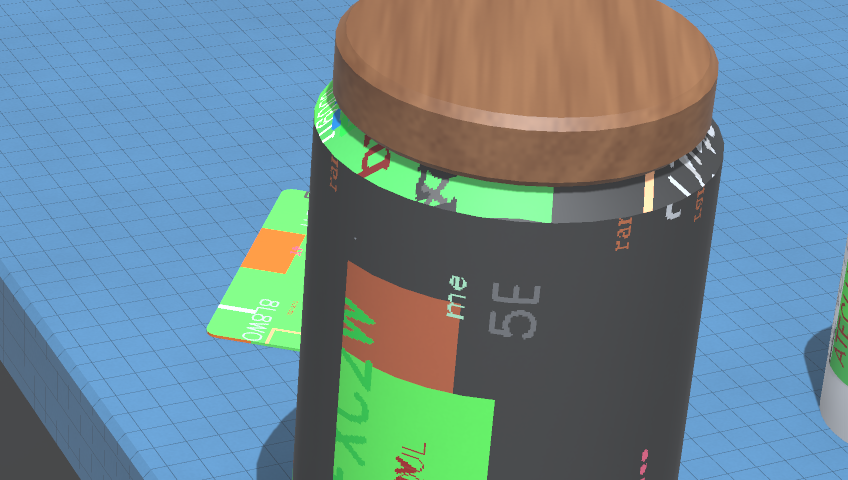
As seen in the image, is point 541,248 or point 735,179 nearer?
point 541,248

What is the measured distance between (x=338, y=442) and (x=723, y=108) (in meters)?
0.31

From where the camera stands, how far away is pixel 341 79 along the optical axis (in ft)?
1.76

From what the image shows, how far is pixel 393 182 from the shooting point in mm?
525

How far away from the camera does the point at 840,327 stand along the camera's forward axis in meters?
0.66

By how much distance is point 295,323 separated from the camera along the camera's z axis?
69.8 cm

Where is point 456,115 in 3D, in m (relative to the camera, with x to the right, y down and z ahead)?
(0.006, -0.024, 0.514)

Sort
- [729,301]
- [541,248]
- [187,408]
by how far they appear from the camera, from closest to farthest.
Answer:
[541,248] < [187,408] < [729,301]

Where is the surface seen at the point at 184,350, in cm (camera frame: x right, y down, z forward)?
(-6.1, 2.8, 68.4)

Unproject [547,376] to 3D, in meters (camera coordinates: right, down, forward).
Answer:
(0.025, 0.027, 0.534)

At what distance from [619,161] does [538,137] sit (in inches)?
0.71

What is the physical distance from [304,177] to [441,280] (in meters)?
0.25

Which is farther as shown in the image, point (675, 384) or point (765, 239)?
point (765, 239)

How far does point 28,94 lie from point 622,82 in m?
0.32

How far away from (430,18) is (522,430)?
0.284 ft

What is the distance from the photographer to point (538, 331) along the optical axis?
1.735 ft

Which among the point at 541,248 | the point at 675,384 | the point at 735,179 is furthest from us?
the point at 735,179

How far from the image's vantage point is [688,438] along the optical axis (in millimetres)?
664

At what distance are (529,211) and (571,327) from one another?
0.03 metres

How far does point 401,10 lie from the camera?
55.2 cm

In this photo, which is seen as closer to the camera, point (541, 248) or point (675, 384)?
point (541, 248)

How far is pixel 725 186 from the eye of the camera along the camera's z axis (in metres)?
0.79

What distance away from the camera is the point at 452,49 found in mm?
537
